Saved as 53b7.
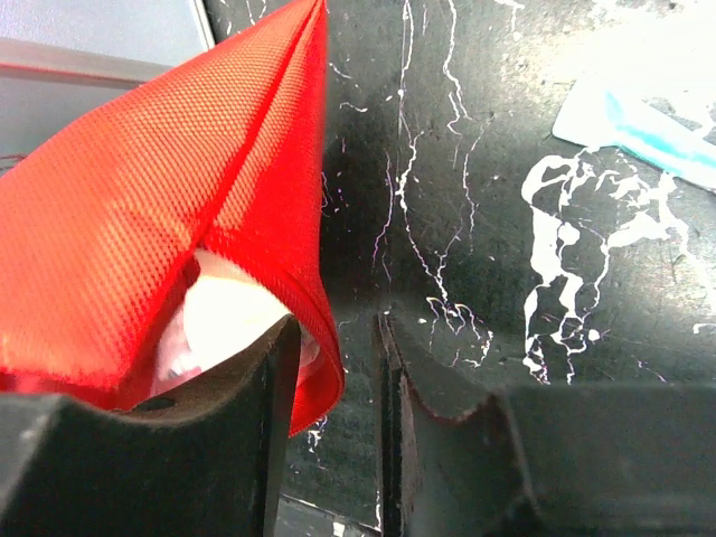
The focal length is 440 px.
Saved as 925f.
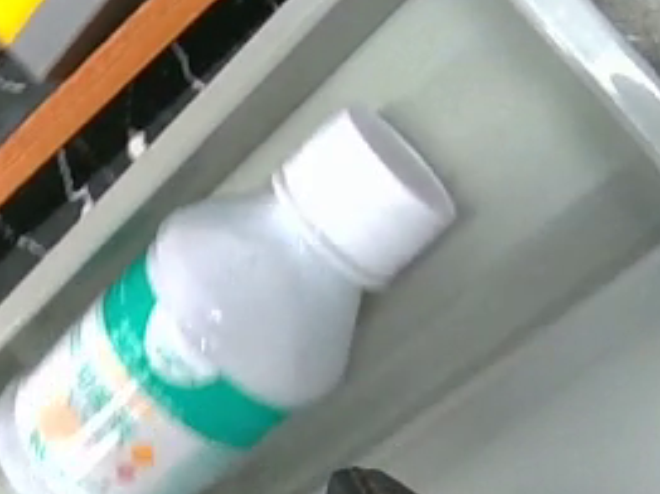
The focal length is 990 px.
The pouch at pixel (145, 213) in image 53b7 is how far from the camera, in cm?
I'd say 9 centimeters.
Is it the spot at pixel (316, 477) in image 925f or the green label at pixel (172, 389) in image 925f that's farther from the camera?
The farther one is the spot at pixel (316, 477) in image 925f.
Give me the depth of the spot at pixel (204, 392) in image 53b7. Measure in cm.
Estimated at 8 centimeters.
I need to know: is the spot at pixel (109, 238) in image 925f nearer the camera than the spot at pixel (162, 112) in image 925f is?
yes
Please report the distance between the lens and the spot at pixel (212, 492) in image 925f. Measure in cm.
Depth: 23 centimeters.
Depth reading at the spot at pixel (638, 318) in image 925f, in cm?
20 centimeters from the camera.
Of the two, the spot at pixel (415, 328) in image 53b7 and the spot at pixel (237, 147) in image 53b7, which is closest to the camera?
Should be the spot at pixel (237, 147) in image 53b7.
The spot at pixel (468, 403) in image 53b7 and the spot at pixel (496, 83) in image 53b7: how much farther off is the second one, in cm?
By about 9 centimeters.
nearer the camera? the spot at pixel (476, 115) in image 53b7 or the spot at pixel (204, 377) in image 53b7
The spot at pixel (204, 377) in image 53b7 sits closer.
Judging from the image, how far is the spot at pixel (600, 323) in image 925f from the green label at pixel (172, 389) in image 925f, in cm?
Around 8 centimeters, point to point.
